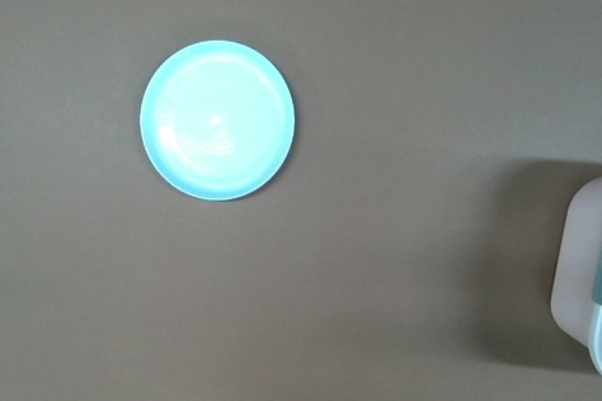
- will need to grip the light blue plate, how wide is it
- Something like 18.6 cm.
